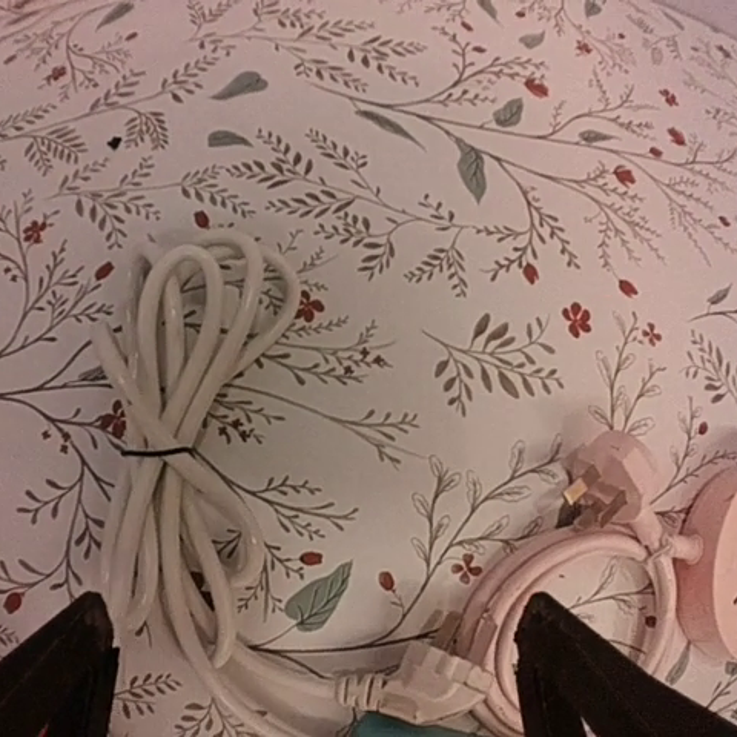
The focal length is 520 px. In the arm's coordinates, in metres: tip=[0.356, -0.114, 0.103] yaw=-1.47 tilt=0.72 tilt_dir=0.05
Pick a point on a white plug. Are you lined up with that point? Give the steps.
White plug: at (441, 674)
Going straight down, the gripper lands at: (301, 573)
Gap right in the picture ≈ 0.047 m
Gap up in the picture ≈ -0.035 m
Picture right, in the arm's axes = (cos(yaw), sin(yaw)) = (cos(-1.47), sin(-1.47)) = (0.101, -0.995)
Picture up, in the arm's axes = (-sin(yaw), cos(yaw)) = (0.995, 0.101)
Move = gap right × picture right + gap up × picture up = 0.047 × (0.101, -0.995) + (-0.035) × (0.995, 0.101) = (-0.030, -0.050) m
New position = tip + move = (0.356, -0.114) + (-0.030, -0.050) = (0.326, -0.164) m
Distance to move = √((-0.030)² + (-0.050)²) = 0.058 m
Lined up (within 0.02 m)? 0.058 ≥ 0.02, so no
